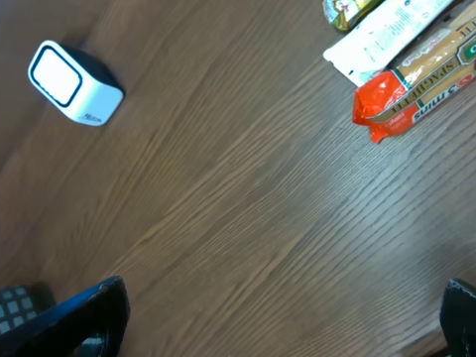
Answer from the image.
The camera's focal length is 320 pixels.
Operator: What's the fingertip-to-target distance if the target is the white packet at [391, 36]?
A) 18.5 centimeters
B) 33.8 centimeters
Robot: B
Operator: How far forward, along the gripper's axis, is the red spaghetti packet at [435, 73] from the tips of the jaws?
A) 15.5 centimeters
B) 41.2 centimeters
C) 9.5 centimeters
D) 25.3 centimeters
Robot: D
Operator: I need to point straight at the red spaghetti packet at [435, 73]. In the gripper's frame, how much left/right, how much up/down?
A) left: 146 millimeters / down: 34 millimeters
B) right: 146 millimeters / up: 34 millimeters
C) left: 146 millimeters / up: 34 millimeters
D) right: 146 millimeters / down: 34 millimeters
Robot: B
